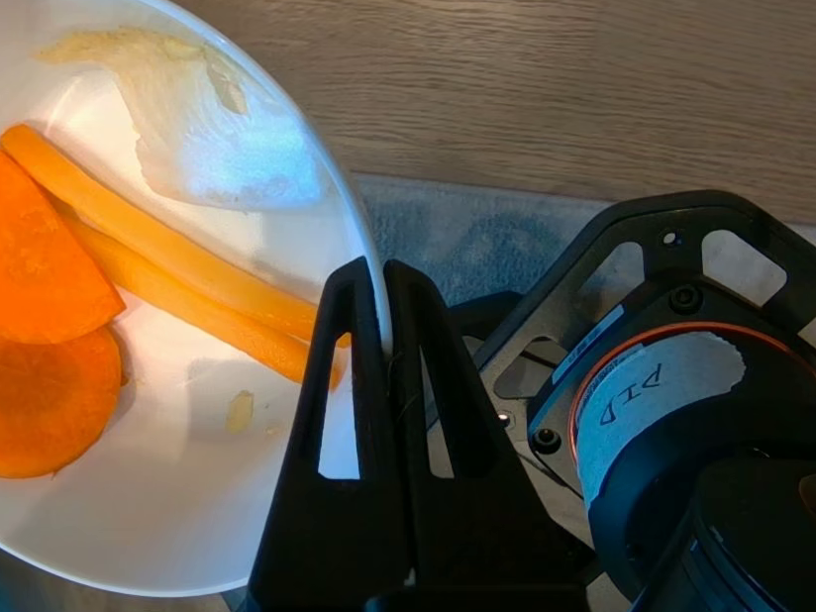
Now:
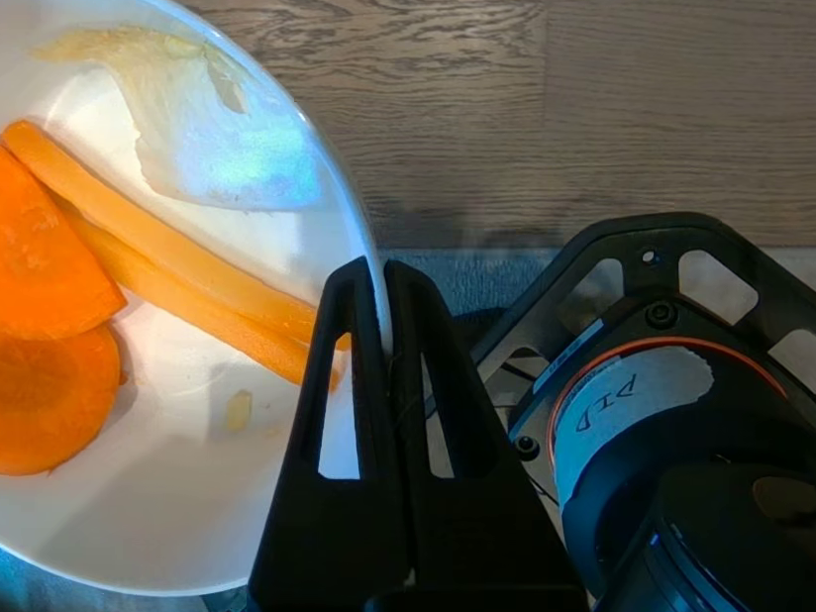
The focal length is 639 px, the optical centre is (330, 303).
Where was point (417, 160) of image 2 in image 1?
[452, 87]
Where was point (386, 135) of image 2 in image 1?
[424, 54]
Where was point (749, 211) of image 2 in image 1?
[783, 183]
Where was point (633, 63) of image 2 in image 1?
[694, 10]
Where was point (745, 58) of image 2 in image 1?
[809, 20]
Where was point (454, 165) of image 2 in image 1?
[489, 97]
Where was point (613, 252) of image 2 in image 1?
moved
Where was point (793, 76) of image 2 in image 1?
out of view
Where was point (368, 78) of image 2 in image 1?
out of view
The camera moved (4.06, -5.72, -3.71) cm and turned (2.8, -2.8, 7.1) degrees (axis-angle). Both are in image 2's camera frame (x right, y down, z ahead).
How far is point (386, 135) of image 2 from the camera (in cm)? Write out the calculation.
Same point in image 1: (424, 54)
Lens distortion: small
Without the rotation = (424, 54) rotated by (-2.8, 2.8, -7.1) degrees = (425, 76)
Disparity in y = 76 - 135 = -59 px
Pixels from centre = 76 - 303 = -227 px
Depth = (focal length · move down - pixels from centre · move ahead) / disparity = (639 · (-5.72) - (-227) · (-3.71)) / (-59) = (-3655.08 - 842.17) / (-59) = -4497.25 / (-59) = 76.2 cm
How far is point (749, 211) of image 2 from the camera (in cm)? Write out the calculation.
Same point in image 1: (783, 183)
Lens distortion: small
Without the rotation = (783, 183) rotated by (-2.8, 2.8, -7.1) degrees = (809, 153)
Disparity in x = 809 - 749 = 60 px
Pixels from centre = 809 - 330 = 479 px
Depth = (focal length · move right - pixels from centre · move ahead) / disparity = (639 · 4.06 - 479 · (-3.71)) / 60 = (2594.34 - (-1777.09)) / 60 = 4371.43 / 60 = 72.9 cm
